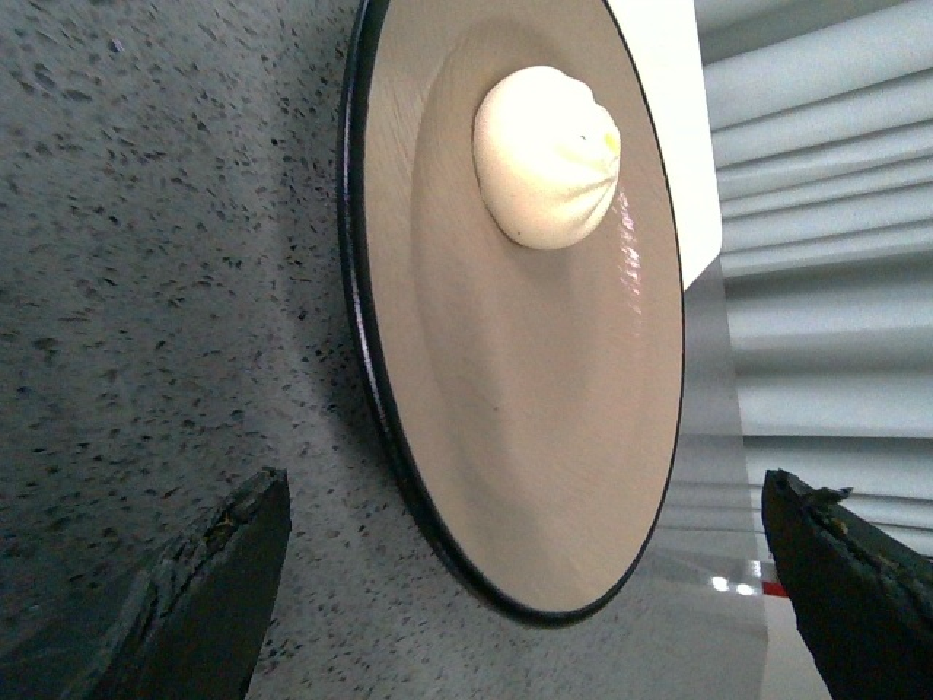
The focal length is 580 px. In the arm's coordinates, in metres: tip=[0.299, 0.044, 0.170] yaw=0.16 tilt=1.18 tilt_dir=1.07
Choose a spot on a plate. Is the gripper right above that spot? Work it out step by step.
Plate: at (522, 368)
Where the gripper would land: (408, 490)
Gap right in the picture ≈ 0.093 m
Gap up in the picture ≈ 0.051 m
Picture right, in the arm's axes = (cos(yaw), sin(yaw)) = (cos(0.16), sin(0.16)) = (0.987, 0.159)
Picture up, in the arm's axes = (-sin(yaw), cos(yaw)) = (-0.159, 0.987)
Move = gap right · picture right + gap up · picture up = 0.093 · (0.987, 0.159) + 0.051 · (-0.159, 0.987) = (0.084, 0.065) m
Target = tip + move = (0.299, 0.044) + (0.084, 0.065) = (0.383, 0.109) m
Length of the move = √(0.084² + 0.065²) = 0.106 m
Lined up (within 0.02 m)? 0.106 ≥ 0.02, so no
